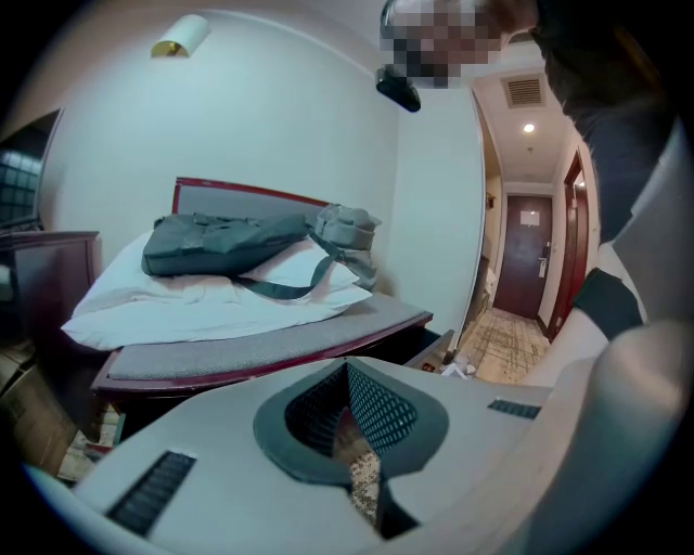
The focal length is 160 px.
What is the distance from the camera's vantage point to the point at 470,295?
2.745ft

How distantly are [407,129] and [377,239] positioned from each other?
0.989 m

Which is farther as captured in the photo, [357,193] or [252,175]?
[357,193]

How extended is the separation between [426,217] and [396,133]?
79.8cm

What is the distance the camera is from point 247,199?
609 mm

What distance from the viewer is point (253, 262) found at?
43.0cm

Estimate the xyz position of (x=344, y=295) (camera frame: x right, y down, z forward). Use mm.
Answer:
(7, 57, 456)

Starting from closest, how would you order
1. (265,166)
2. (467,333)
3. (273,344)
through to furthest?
(273,344), (265,166), (467,333)

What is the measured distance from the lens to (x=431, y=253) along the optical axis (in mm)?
1022

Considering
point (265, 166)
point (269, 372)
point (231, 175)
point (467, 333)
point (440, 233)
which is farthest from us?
point (467, 333)

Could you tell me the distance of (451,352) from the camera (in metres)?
0.901

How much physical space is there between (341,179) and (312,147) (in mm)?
240

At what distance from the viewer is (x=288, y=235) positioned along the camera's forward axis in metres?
0.445

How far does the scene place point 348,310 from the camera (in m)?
0.496

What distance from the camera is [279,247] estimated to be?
1.455 feet

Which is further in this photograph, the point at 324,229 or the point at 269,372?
the point at 324,229

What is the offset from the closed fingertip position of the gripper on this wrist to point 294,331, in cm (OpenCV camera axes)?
(-11.4, 7.2, 23.9)

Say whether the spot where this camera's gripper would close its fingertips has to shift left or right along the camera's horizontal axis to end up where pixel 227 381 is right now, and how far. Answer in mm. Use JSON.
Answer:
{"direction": "left", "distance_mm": 183}

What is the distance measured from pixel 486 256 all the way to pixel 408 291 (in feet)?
2.483

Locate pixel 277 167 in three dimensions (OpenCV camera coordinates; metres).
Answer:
(-0.308, -0.513, 0.675)

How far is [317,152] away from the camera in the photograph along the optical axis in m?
0.772

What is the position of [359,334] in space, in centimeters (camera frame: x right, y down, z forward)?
(4.3, 14.6, 38.7)

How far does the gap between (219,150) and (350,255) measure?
2.422 feet

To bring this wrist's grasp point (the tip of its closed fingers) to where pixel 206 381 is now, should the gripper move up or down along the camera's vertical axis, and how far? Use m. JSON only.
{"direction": "down", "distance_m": 0.107}

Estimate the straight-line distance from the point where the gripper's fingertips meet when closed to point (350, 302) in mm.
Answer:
336

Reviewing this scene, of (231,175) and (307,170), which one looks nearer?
(231,175)

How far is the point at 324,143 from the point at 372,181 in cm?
41.6
